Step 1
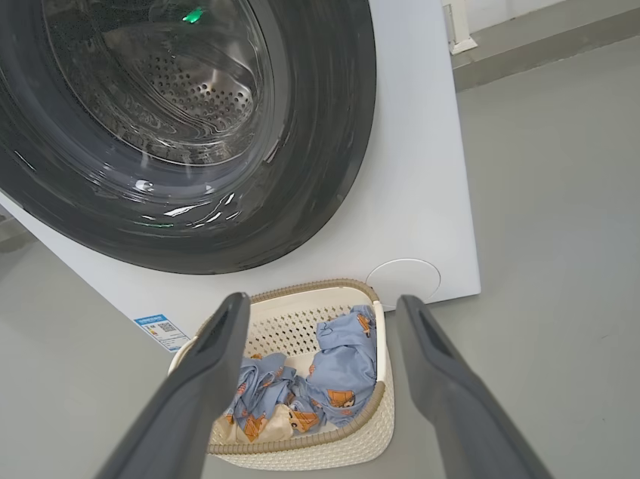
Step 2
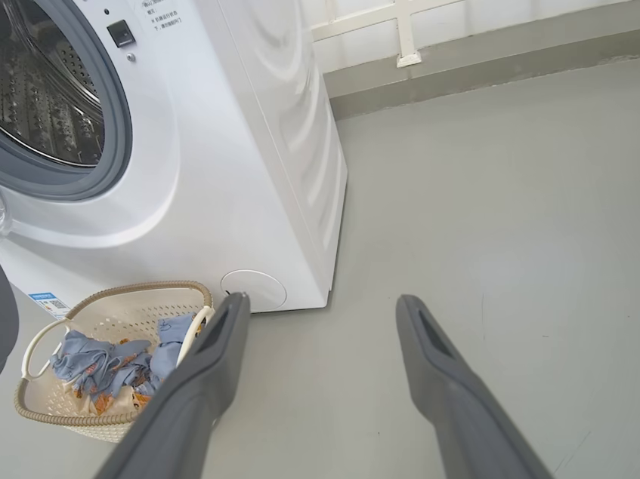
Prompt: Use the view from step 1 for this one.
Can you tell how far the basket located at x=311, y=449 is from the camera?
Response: The estimated depth of the basket located at x=311, y=449 from the camera is 15.1 in.

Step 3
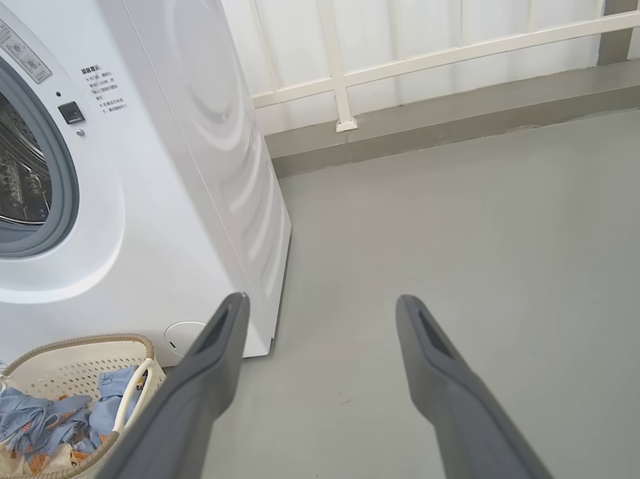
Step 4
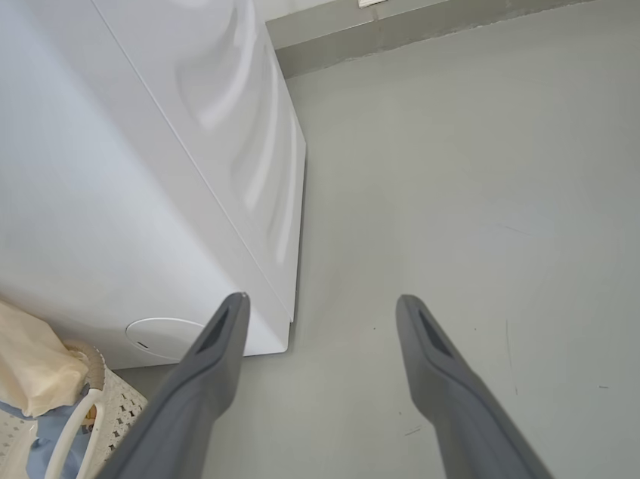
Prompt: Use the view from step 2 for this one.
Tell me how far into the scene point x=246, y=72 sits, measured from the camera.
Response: The picture puts point x=246, y=72 at a depth of 15.8 in.

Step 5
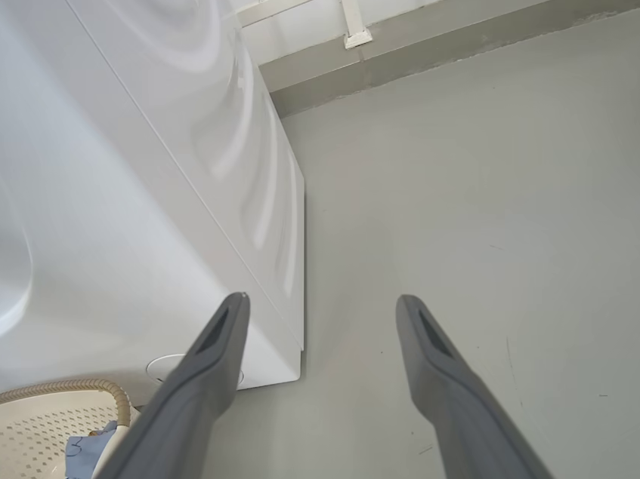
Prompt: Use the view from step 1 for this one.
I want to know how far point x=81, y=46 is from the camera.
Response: The depth of point x=81, y=46 is 16.0 in.

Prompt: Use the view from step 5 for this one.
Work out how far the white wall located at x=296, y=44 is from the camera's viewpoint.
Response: Along the camera's viewing axis, the white wall located at x=296, y=44 is 39.6 in out.

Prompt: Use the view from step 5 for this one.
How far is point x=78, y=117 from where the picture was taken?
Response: Point x=78, y=117 lies at roughly 7.8 in from the camera.

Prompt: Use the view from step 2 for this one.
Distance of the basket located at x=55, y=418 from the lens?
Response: In camera coordinates, the basket located at x=55, y=418 has a depth of 17.2 in.

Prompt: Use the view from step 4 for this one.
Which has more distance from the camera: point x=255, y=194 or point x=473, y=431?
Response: Given point x=473, y=431 and point x=255, y=194, the farther one from the lens is point x=255, y=194.

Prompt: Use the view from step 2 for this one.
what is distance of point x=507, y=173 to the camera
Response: The z-distance from the camera to point x=507, y=173 is 28.9 in.

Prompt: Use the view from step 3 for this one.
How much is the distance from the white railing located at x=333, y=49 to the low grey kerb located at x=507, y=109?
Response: Measured in 3D, the distance from the white railing located at x=333, y=49 to the low grey kerb located at x=507, y=109 is 20.5 in.

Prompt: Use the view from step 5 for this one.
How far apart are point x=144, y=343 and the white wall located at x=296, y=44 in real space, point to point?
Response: The actual distance between point x=144, y=343 and the white wall located at x=296, y=44 is close to 35.7 in.

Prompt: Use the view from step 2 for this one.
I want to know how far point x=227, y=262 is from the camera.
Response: The camera is separated from point x=227, y=262 by 21.4 in.

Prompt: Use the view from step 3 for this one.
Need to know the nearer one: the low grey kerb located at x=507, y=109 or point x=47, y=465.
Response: Of the low grey kerb located at x=507, y=109 and point x=47, y=465, nearest the camera position is point x=47, y=465.

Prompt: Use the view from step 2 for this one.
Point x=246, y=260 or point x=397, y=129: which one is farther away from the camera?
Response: Comparing how far point x=246, y=260 and point x=397, y=129 are from the camera, the farther is point x=397, y=129.

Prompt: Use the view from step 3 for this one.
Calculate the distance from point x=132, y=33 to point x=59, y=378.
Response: Between point x=132, y=33 and point x=59, y=378, the distance is 22.3 in.

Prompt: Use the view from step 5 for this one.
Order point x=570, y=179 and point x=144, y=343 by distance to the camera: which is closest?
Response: Of point x=144, y=343 and point x=570, y=179, the one nearer the lens is point x=144, y=343.

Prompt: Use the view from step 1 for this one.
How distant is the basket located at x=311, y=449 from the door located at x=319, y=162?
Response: distance from the door located at x=319, y=162 to the basket located at x=311, y=449 is roughly 11.5 in

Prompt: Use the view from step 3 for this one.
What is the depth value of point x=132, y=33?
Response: The distance between the lens and point x=132, y=33 is 14.7 in.

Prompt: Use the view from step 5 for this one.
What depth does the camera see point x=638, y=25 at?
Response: The camera sees point x=638, y=25 at a depth of 29.0 in.

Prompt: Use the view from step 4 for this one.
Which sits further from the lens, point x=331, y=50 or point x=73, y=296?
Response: Given point x=73, y=296 and point x=331, y=50, the farther one from the lens is point x=331, y=50.

